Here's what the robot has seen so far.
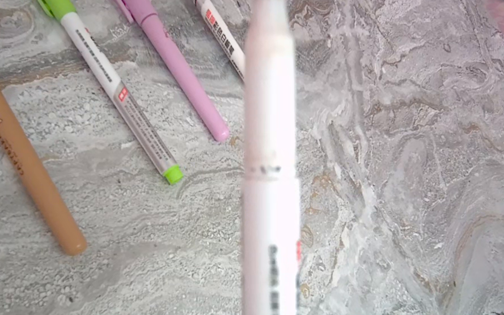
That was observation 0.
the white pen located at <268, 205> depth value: 6 centimeters
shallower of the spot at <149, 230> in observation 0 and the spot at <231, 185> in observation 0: The spot at <149, 230> in observation 0
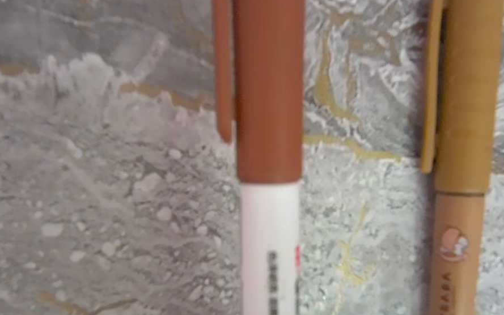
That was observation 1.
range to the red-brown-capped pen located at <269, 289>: 6 centimeters
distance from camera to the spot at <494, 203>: 11 centimeters
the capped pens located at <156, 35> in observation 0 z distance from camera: 24 centimeters
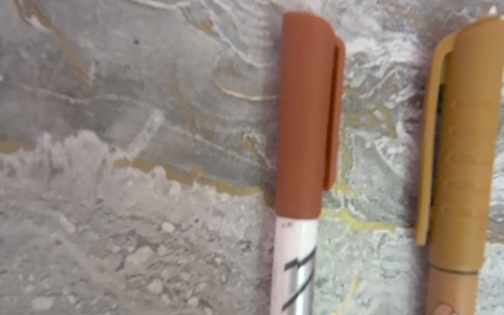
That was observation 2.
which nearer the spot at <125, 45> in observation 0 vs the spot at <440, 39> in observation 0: The spot at <125, 45> in observation 0
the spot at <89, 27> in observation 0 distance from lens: 24 centimeters
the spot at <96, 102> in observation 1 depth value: 9 centimeters
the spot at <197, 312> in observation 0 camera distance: 20 centimeters
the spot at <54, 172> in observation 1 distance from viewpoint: 9 centimeters
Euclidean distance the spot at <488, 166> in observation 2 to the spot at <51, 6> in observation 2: 11 centimeters
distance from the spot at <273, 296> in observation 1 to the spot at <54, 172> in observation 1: 6 centimeters
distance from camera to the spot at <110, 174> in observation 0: 21 centimeters
